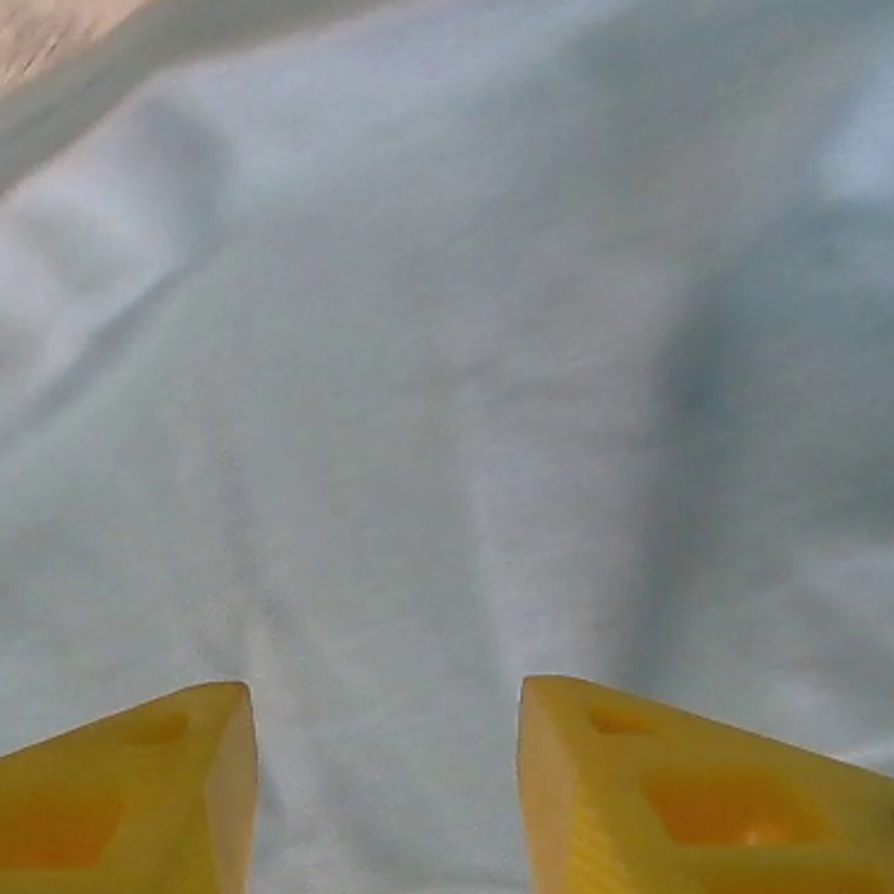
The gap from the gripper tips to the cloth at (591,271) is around 13.3cm.
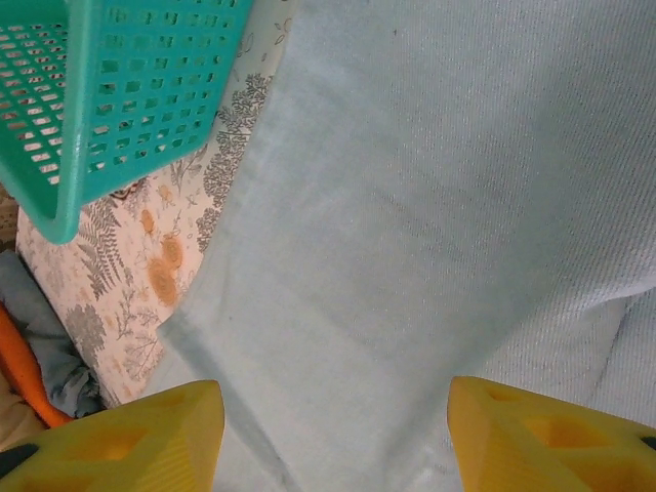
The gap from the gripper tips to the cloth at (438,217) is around 11.9cm.
